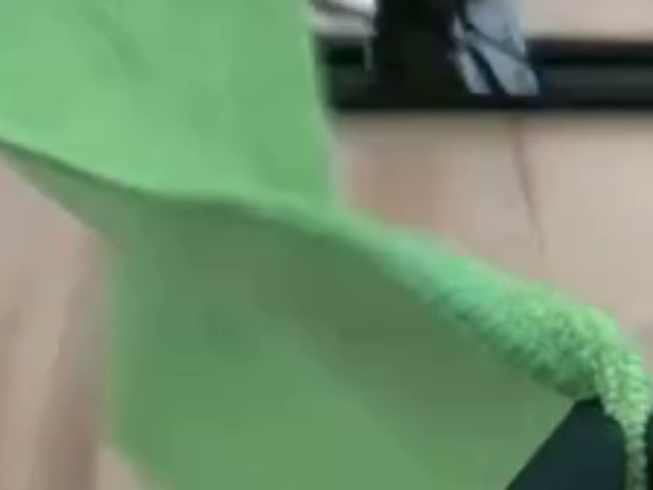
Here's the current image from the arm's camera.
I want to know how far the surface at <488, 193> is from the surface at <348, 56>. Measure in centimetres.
Approx. 15.9 cm.
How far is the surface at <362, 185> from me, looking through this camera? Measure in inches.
Approx. 23.4 in.
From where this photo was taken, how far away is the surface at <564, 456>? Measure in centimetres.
Approx. 8.4 cm.
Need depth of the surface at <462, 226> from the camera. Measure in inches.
Approx. 22.3 in.
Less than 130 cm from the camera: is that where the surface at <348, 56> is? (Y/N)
Y.
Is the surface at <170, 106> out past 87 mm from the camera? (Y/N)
Y.
